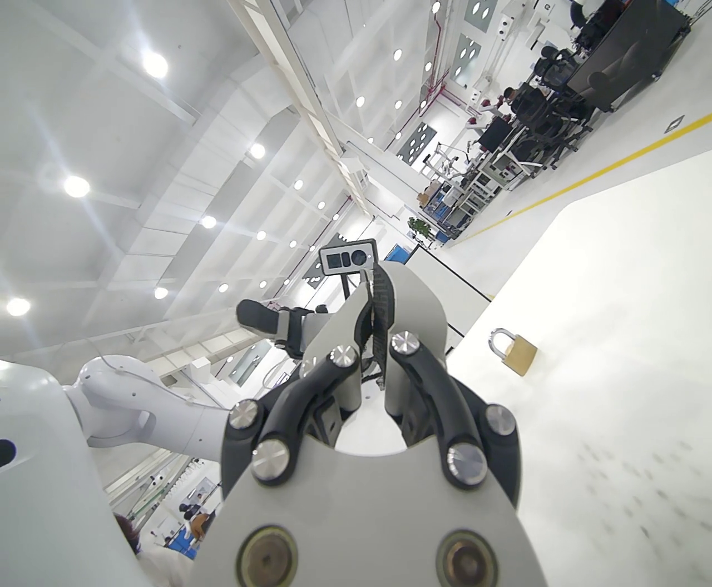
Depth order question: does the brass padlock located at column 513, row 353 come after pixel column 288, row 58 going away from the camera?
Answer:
no
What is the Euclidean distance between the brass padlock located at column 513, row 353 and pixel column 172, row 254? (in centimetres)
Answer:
459.3 cm
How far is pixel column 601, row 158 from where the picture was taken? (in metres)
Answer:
2.307 m
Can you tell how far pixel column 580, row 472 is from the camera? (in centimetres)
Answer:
19.2 cm
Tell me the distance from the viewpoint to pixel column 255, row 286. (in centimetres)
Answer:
626.2 cm
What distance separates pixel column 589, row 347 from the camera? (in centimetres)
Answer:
27.0 cm
